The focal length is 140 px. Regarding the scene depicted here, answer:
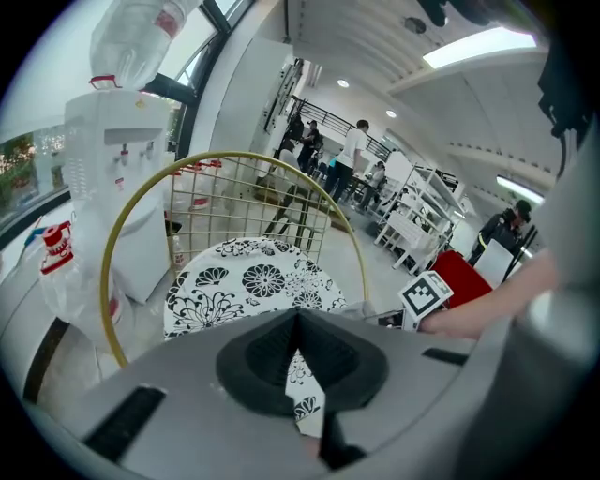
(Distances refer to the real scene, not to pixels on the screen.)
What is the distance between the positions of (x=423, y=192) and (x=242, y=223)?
3.282 meters

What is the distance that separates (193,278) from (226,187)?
4.440ft

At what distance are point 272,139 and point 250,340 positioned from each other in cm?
241.5

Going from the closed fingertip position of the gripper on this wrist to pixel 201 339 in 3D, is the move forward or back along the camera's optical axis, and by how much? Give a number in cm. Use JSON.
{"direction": "back", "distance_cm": 5.5}

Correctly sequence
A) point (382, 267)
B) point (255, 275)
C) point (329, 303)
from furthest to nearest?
point (382, 267), point (329, 303), point (255, 275)

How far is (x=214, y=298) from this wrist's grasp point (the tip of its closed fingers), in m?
0.225

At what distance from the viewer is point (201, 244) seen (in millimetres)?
955

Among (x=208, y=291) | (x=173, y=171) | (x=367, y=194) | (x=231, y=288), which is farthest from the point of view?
(x=367, y=194)

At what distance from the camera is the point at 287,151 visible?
90.4 cm

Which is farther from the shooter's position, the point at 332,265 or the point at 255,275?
the point at 332,265

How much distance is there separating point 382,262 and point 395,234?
3.643ft

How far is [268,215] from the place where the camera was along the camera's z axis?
70.37 inches

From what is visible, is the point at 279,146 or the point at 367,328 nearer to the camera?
the point at 367,328

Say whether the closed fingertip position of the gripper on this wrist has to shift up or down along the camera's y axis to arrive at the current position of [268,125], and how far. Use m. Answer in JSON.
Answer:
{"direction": "up", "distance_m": 1.381}

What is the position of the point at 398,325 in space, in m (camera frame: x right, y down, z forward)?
(0.198, 0.167, 0.218)

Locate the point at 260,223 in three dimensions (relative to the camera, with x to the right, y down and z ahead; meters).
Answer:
(-0.418, -0.192, 1.528)

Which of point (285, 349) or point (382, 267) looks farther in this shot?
point (382, 267)

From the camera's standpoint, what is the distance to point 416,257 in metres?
2.241

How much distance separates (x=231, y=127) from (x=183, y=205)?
34.87 inches

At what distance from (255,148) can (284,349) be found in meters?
1.724

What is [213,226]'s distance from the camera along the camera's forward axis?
1143 mm

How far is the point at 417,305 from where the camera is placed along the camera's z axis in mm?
194

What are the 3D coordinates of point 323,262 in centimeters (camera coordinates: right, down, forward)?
(26.5, 22.5, 142.1)

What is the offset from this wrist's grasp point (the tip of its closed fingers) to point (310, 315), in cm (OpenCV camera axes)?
(0.1, 0.0, -1.6)

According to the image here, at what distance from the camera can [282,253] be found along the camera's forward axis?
1.249 ft

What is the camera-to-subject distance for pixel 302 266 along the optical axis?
412 millimetres

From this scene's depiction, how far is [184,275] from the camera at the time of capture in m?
0.220
